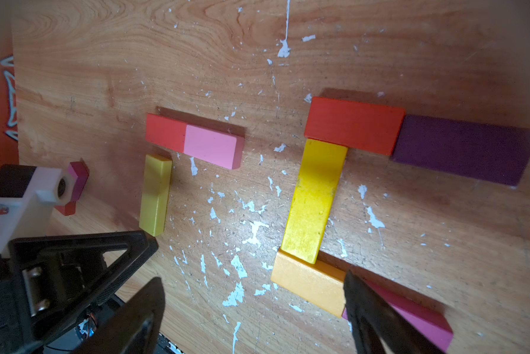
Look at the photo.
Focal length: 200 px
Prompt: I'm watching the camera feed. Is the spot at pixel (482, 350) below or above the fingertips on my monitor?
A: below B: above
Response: A

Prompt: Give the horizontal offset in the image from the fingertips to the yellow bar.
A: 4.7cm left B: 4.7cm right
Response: B

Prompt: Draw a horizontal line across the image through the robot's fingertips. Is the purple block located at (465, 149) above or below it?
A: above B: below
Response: A

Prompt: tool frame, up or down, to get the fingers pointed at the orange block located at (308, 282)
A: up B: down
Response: B

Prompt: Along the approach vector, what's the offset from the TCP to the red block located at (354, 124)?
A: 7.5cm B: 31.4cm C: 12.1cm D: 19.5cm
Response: A

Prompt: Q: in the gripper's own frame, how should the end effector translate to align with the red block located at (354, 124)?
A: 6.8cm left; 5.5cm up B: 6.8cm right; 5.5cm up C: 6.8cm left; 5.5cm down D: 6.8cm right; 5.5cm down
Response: B

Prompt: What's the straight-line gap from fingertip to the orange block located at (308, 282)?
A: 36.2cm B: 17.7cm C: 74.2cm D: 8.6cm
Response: D

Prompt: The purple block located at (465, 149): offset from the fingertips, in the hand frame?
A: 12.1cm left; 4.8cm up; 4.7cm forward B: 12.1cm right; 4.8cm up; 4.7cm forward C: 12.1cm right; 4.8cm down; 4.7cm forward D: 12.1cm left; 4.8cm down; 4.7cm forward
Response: B

